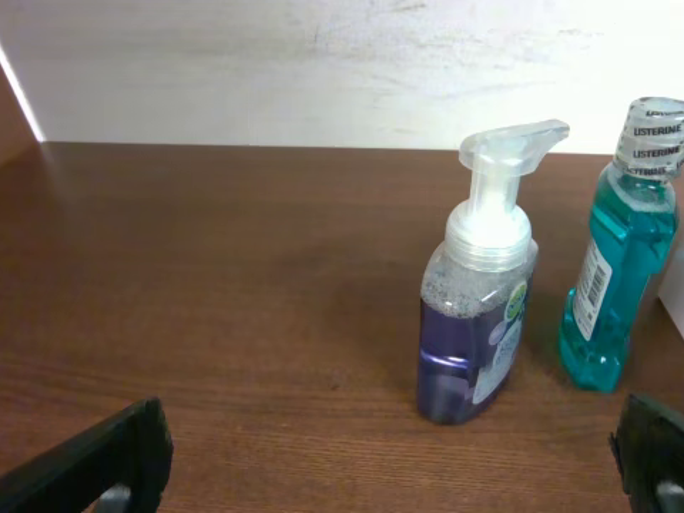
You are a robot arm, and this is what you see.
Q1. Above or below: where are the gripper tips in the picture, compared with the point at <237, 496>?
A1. The gripper tips appear above the point at <237, 496> in the picture.

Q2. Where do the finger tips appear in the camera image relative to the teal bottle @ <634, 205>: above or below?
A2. In the camera image, the finger tips are below the teal bottle @ <634, 205>.

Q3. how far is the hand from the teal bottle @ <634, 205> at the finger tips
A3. Distance is 192 millimetres.

